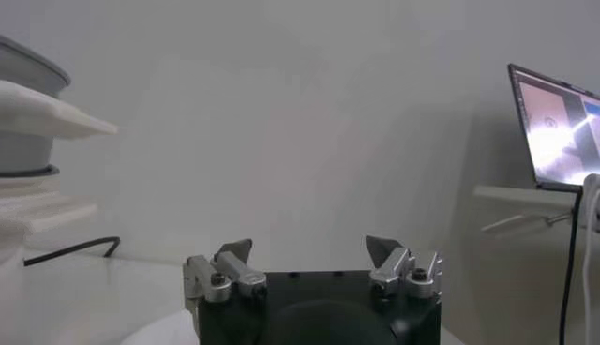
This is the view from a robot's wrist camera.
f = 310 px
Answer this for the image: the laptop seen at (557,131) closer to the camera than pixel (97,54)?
no
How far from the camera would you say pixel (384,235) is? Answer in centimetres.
The camera is 62.5 centimetres from pixel (384,235).
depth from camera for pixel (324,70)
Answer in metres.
It's roughly 0.582 metres from the lens.
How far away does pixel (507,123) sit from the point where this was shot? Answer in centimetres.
I'd estimate 70.8 centimetres.
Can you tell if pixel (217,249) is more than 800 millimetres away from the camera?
no
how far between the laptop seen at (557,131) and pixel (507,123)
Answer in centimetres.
About 12.2 centimetres apart.
